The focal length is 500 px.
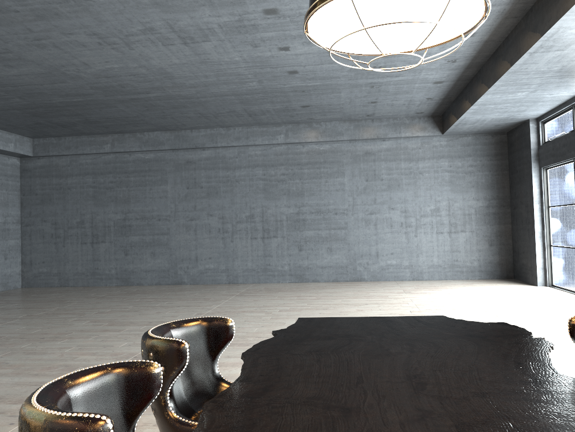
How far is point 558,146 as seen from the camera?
1029 cm

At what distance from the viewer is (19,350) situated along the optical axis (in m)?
6.55

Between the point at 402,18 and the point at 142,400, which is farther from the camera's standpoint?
the point at 402,18

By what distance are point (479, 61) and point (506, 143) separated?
488 centimetres

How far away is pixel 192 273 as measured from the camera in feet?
45.8

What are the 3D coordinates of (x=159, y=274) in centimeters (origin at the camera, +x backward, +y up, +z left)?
(-1408, -179, 361)

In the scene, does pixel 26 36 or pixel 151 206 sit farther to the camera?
pixel 151 206

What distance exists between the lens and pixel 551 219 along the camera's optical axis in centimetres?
1108

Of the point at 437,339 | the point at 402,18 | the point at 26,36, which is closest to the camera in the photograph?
the point at 402,18

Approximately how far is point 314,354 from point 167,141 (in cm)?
1257

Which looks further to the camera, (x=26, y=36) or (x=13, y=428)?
(x=26, y=36)

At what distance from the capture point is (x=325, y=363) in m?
2.06

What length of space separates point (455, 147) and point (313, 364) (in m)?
12.2

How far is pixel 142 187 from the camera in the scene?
14.2 m

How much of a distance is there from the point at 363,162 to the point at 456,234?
3102 millimetres

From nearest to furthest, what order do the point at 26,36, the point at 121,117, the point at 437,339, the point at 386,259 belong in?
1. the point at 437,339
2. the point at 26,36
3. the point at 121,117
4. the point at 386,259

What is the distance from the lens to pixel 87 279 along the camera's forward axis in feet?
47.1

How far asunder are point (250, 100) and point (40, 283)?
8600 millimetres

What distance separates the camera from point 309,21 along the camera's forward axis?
1675 millimetres

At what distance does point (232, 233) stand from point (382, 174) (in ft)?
14.5

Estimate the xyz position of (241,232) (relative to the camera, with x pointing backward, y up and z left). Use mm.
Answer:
(-13835, -585, 1272)

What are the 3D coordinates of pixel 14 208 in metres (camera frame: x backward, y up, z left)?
(-14.40, 0.06, 7.90)

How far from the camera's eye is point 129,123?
12.9 m
